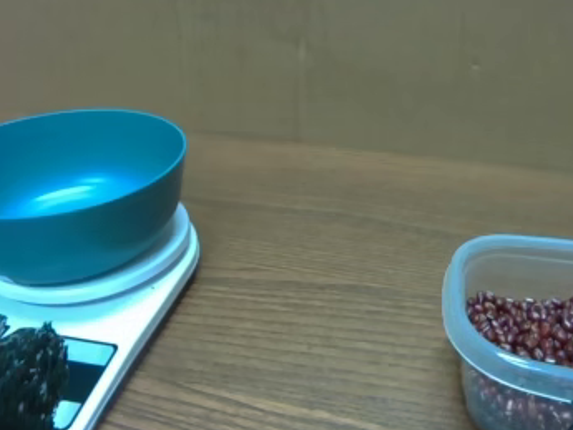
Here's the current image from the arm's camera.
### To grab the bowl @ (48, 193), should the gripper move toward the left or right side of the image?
left

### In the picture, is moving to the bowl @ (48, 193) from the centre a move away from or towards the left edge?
towards

